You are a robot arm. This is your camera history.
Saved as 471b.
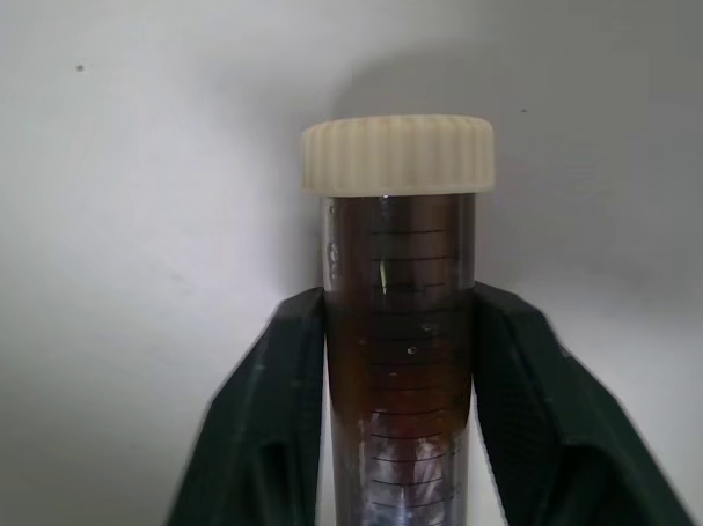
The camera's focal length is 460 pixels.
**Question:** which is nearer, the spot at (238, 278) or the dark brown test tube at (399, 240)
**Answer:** The dark brown test tube at (399, 240).

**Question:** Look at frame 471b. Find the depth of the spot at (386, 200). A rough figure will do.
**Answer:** ~3 inches.

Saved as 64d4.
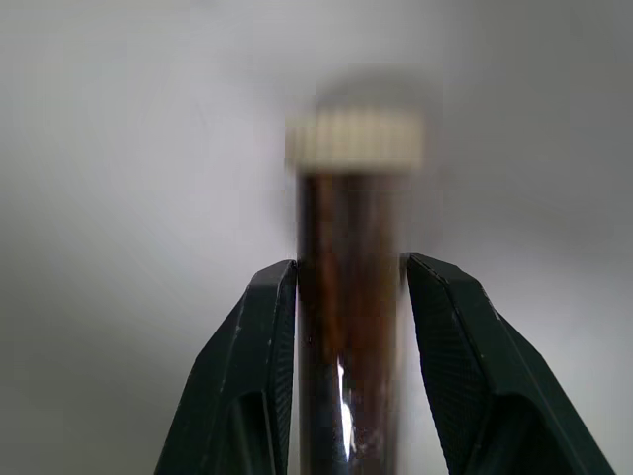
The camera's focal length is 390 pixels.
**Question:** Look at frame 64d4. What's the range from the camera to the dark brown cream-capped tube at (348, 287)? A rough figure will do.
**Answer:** ~3 inches.

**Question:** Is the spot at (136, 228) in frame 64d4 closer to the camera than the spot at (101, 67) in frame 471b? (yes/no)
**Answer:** No.

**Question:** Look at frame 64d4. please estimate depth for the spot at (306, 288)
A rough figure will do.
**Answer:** ~4 inches.

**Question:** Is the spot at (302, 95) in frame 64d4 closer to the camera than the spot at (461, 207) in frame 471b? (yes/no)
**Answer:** No.

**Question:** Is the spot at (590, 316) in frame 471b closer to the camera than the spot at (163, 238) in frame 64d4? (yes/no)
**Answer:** Yes.

